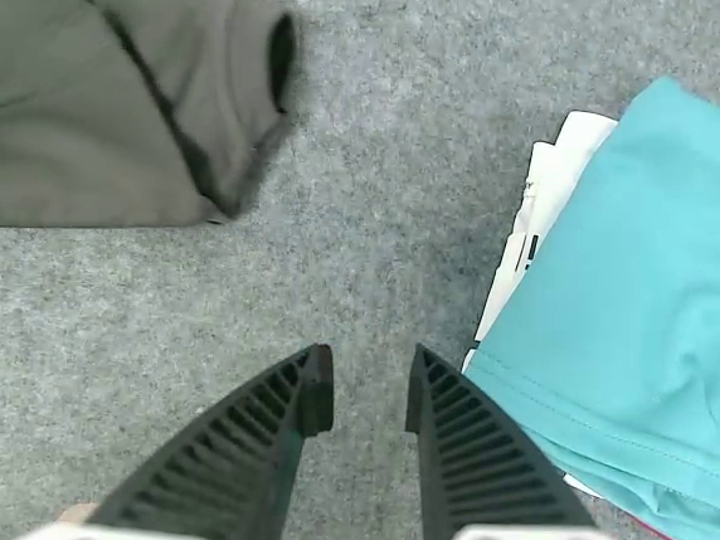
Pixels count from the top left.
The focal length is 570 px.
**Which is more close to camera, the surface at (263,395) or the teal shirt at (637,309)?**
That's the surface at (263,395).

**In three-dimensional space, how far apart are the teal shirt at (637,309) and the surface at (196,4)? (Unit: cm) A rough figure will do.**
About 24 cm.

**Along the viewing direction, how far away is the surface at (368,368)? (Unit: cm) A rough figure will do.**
The camera is 27 cm from the surface at (368,368).

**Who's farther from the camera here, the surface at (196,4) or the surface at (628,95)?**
The surface at (628,95) is more distant.

